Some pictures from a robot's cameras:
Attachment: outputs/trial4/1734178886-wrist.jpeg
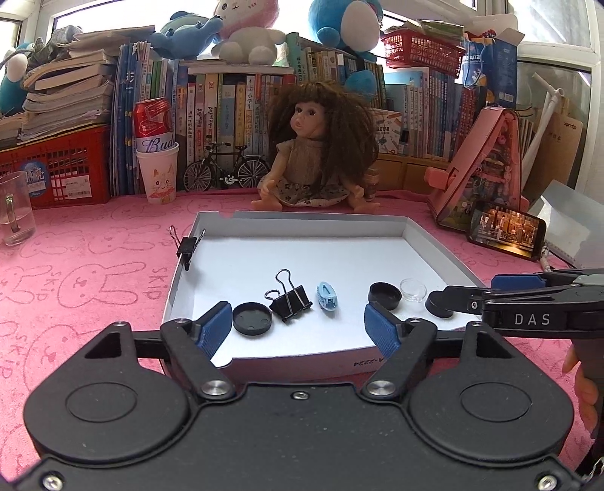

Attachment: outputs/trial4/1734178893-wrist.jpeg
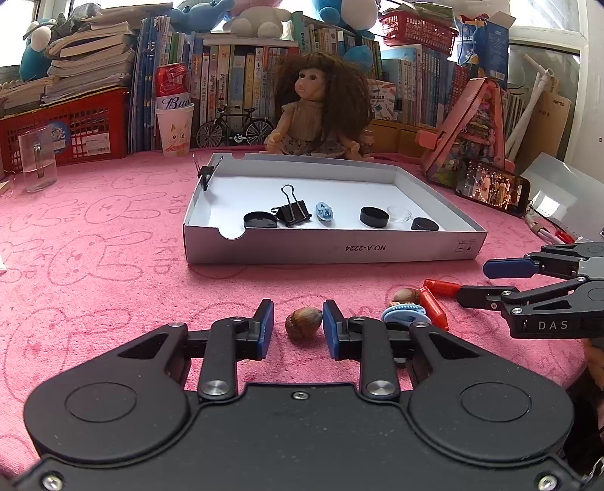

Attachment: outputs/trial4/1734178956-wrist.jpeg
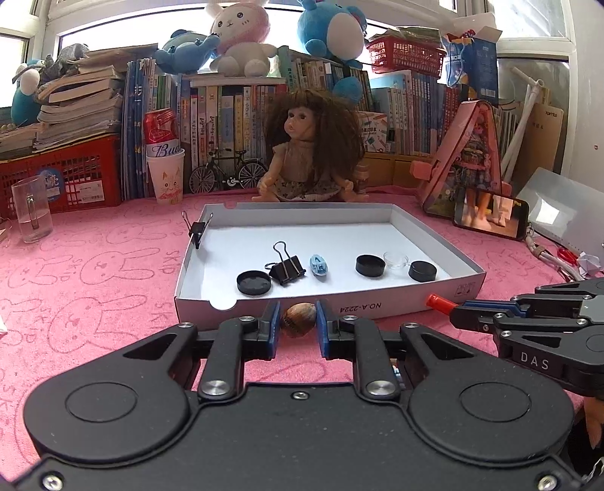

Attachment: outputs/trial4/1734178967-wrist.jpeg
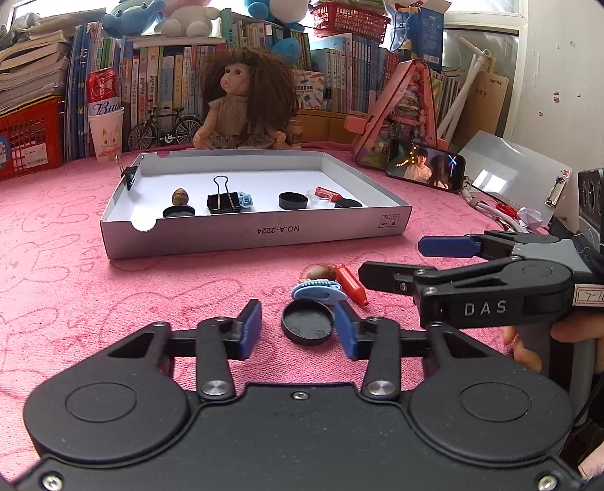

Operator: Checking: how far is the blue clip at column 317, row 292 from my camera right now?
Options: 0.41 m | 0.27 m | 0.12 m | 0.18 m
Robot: 0.18 m
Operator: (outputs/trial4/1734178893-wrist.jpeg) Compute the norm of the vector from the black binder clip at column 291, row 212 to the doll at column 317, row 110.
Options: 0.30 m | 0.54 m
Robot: 0.30 m
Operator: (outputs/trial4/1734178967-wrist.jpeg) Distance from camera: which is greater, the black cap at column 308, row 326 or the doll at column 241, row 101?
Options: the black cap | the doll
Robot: the doll
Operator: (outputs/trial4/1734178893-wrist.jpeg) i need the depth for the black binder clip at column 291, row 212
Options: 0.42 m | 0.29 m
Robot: 0.29 m
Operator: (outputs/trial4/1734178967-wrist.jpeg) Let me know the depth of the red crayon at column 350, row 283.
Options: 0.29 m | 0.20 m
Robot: 0.20 m
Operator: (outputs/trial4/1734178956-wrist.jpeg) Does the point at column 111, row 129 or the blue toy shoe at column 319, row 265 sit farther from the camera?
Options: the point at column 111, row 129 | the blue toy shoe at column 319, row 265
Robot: the point at column 111, row 129
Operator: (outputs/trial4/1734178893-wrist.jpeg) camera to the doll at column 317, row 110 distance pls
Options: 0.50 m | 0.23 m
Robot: 0.50 m
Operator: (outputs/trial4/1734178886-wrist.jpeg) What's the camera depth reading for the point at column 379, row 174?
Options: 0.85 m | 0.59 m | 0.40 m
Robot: 0.59 m
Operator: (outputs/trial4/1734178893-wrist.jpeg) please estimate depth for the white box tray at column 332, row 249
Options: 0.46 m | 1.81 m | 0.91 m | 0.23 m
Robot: 0.23 m
